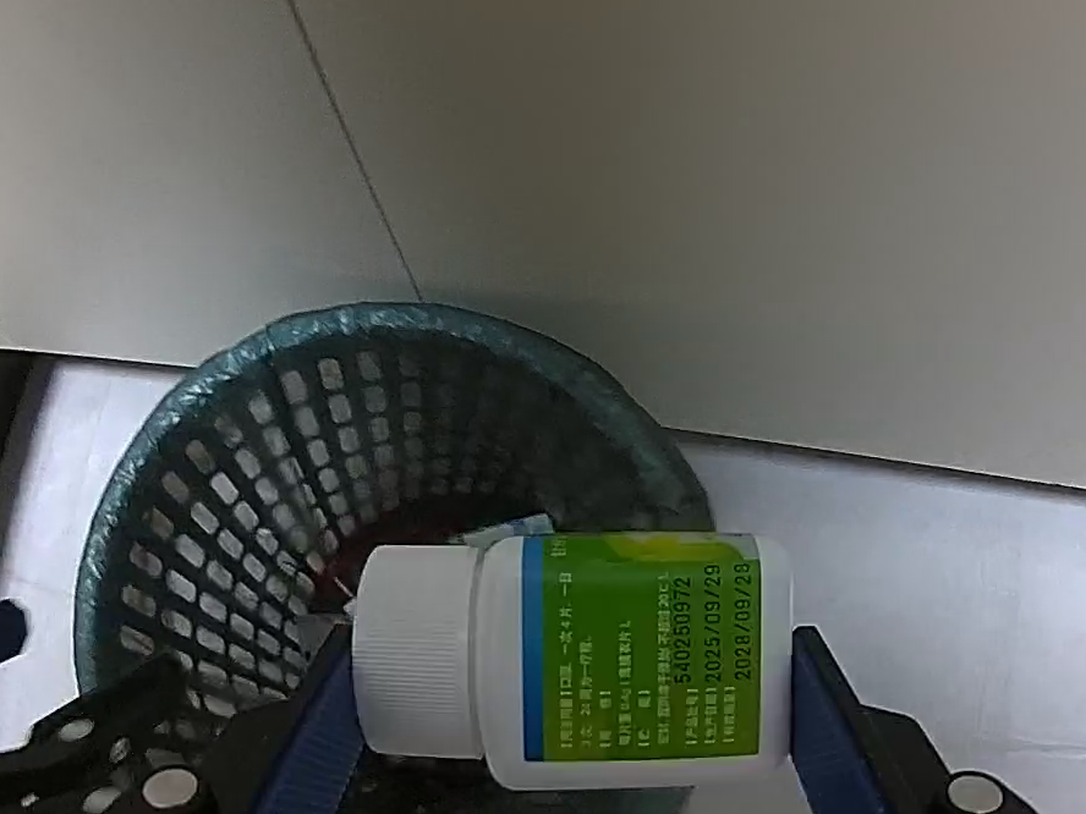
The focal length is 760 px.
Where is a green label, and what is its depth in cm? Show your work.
Location: (640, 631)
Edges: (525, 647), (760, 647)
Span in the image = 760 − 525 = 235 px
Actual span ≈ 3.3 cm
Distance = focal length × actual span / span in the image = 760 × 3.3 / 235 = 10.7 cm
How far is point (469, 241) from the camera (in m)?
0.276
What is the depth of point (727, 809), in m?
0.478
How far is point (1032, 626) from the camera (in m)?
0.499
